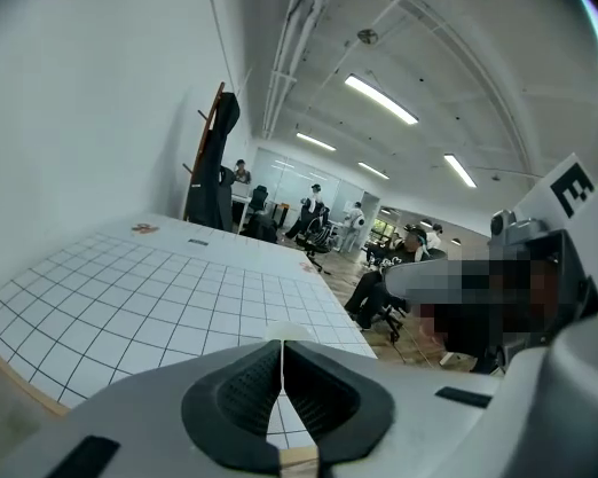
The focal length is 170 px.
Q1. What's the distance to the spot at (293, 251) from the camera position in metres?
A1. 1.092

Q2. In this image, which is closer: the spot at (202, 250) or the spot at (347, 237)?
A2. spot at (202, 250)

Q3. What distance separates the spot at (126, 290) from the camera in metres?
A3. 0.289

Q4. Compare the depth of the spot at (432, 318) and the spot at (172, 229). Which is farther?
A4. spot at (172, 229)

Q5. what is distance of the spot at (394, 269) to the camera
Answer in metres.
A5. 0.128

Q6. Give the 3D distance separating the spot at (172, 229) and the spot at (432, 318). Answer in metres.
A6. 0.959

